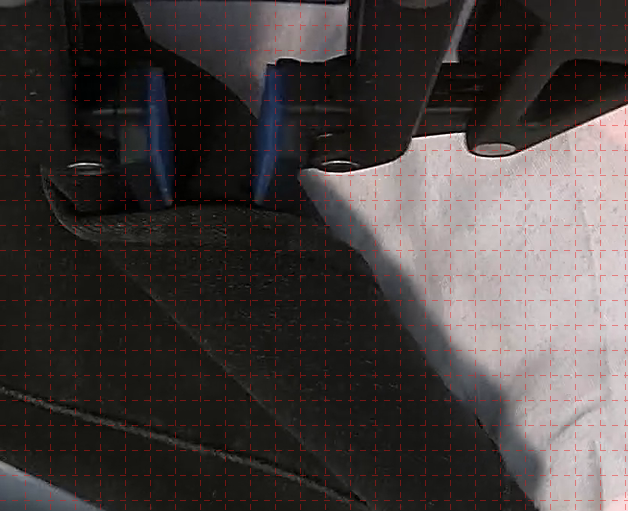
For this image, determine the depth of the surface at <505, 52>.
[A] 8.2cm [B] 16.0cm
[A] 8.2cm
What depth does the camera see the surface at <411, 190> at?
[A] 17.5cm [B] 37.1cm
[A] 17.5cm
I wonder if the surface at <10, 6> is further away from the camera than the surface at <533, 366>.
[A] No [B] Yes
[A] No
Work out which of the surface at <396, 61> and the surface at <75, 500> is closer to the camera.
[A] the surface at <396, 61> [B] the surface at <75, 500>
[A] the surface at <396, 61>
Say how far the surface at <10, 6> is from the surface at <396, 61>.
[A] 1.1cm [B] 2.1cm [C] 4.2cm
[C] 4.2cm
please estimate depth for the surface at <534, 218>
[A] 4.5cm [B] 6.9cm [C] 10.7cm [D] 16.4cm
[D] 16.4cm
